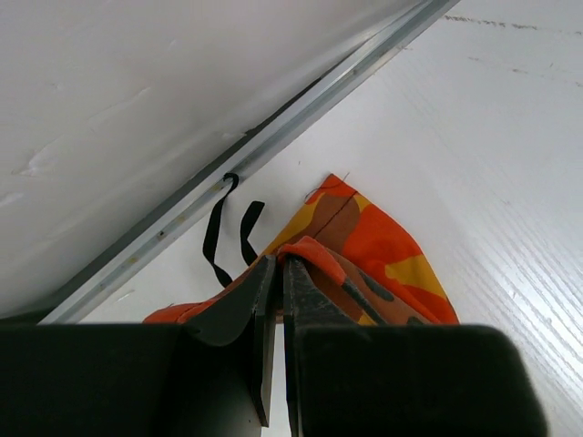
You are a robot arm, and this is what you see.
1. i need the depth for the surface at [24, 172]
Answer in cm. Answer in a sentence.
The camera sees the surface at [24, 172] at a depth of 22.3 centimetres.
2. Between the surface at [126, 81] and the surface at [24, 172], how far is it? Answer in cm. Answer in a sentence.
The Euclidean distance from the surface at [24, 172] to the surface at [126, 81] measures 9.2 centimetres.
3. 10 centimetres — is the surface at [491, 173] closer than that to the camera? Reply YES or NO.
NO
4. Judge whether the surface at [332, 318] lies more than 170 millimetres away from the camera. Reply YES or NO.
NO
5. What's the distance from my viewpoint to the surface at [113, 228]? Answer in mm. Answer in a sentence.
The estimated depth of the surface at [113, 228] from the camera is 368 millimetres.
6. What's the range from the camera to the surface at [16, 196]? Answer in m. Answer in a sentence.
The range from the camera to the surface at [16, 196] is 0.239 metres.
